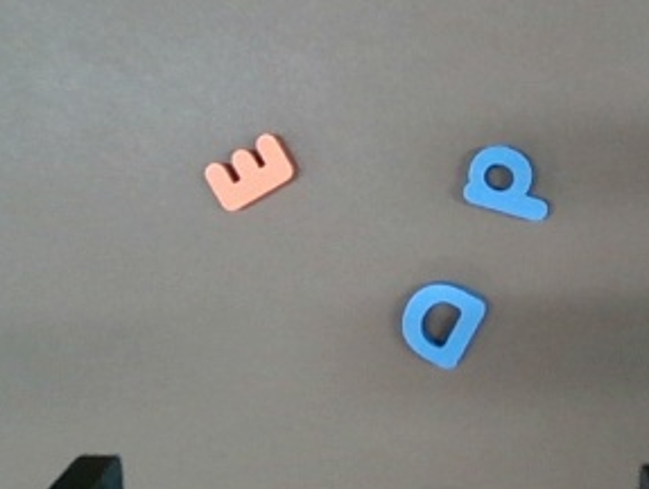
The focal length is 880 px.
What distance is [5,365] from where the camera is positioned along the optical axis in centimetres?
38.3

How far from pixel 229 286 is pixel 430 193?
0.294 feet

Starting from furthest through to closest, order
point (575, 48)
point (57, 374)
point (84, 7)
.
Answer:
1. point (57, 374)
2. point (84, 7)
3. point (575, 48)

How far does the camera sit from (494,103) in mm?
340

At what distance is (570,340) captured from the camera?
0.35m

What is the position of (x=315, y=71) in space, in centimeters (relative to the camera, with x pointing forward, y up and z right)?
(34.8, 6.9, -0.3)

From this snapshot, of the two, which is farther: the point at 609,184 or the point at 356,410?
the point at 356,410

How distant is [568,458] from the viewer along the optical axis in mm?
355

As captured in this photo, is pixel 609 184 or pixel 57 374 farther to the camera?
pixel 57 374

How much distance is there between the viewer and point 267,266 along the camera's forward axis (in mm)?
362

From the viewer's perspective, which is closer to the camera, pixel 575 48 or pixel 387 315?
pixel 575 48

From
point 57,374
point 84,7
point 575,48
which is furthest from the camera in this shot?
point 57,374

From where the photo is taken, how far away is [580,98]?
1.097 feet

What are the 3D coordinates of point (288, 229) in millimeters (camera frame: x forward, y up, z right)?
(358, 6, -14)

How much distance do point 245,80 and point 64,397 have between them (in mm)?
150

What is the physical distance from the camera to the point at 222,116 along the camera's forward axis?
0.35m

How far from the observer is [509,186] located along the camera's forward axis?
34.1 centimetres

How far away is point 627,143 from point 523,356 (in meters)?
0.10

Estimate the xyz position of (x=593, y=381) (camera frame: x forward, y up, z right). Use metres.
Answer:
(0.350, -0.055, 0.109)

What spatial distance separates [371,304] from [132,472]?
0.12 m

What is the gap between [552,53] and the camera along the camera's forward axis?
0.33 metres

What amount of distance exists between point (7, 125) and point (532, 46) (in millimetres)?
213

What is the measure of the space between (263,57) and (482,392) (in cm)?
16.1
